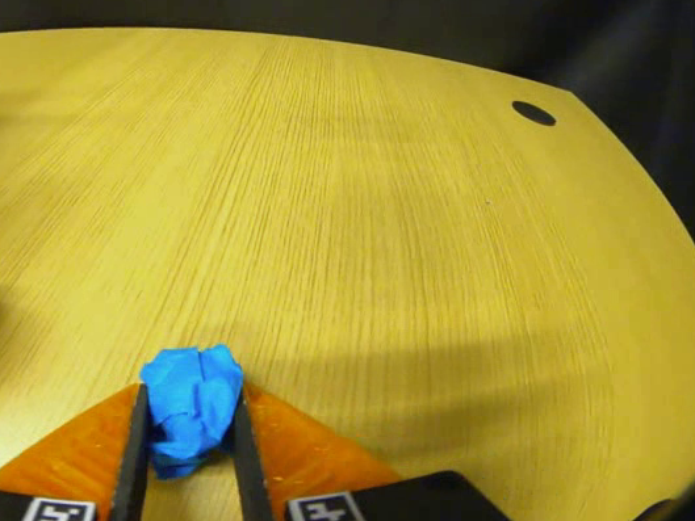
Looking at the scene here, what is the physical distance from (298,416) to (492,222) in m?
0.211

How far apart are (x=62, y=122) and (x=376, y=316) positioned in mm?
300

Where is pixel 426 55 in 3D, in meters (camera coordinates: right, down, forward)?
(0.147, -0.333, 0.561)

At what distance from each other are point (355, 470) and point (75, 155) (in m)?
0.284

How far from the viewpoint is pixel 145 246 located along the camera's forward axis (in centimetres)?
20.0

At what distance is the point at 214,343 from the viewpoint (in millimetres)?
171

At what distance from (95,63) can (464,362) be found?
49.4 cm

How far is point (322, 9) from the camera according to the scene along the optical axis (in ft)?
1.630

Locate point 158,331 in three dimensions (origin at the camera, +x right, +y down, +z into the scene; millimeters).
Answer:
(-80, 37, 167)

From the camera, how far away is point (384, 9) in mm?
498

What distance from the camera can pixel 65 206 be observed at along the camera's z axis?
20.4 centimetres

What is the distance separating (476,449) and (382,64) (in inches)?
19.46

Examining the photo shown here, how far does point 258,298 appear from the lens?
0.194 m

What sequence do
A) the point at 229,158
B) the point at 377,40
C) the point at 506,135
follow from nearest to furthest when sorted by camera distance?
the point at 229,158 → the point at 506,135 → the point at 377,40

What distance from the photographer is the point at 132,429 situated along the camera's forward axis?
3.91 inches

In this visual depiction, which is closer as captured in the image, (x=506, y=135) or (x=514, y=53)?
(x=506, y=135)

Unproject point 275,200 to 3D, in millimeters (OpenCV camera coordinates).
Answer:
(-43, -41, 249)

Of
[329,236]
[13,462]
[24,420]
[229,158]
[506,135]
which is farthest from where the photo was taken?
[506,135]

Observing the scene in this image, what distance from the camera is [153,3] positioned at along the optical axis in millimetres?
457

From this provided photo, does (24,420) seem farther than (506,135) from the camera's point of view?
No

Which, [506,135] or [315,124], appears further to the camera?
[506,135]

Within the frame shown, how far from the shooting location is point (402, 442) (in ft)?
0.524

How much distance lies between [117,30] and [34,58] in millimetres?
154
